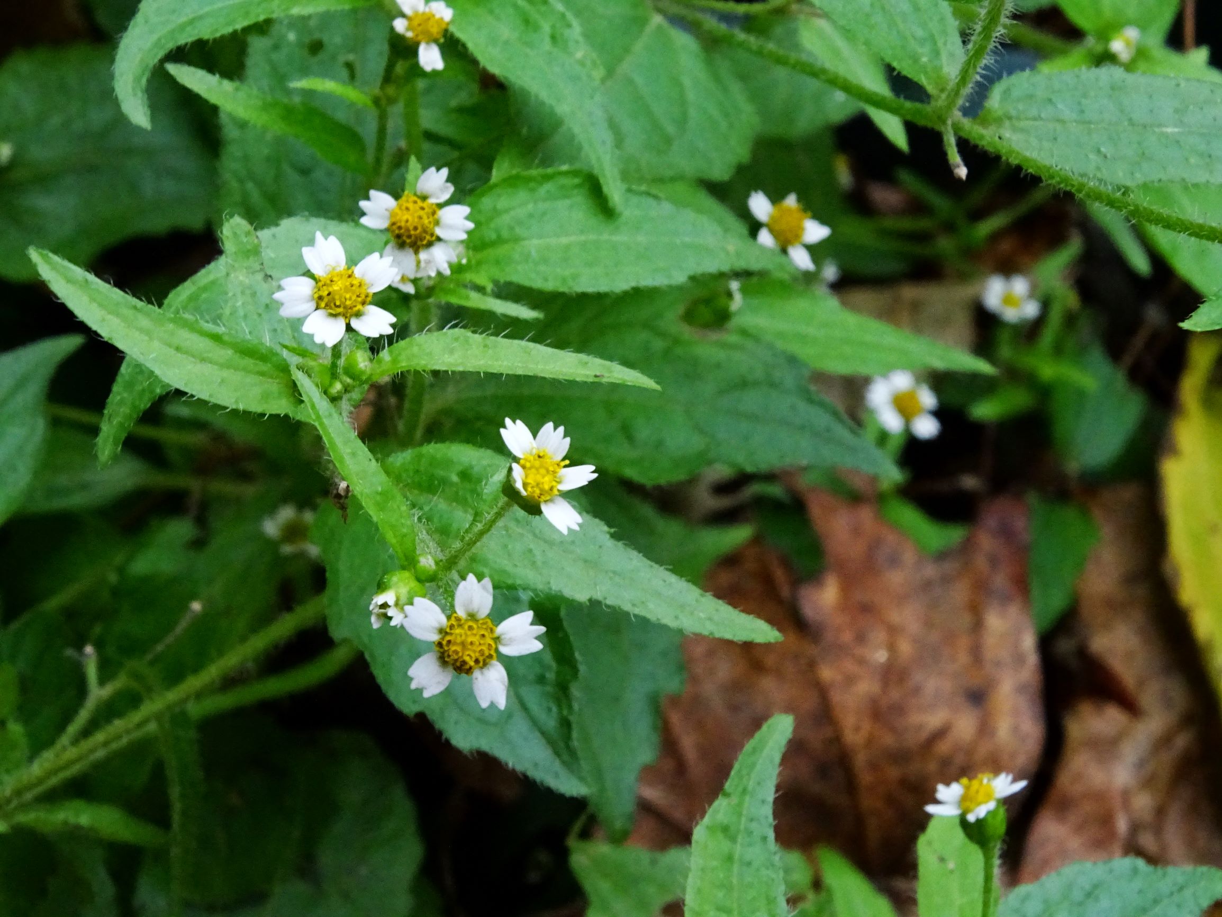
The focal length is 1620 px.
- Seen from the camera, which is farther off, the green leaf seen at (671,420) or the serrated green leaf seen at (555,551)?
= green leaf
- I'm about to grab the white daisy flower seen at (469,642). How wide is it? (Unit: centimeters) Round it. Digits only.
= 1
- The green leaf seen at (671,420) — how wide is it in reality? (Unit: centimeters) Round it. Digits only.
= 2
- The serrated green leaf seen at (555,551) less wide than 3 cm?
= yes
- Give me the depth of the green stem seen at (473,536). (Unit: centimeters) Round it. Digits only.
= 13
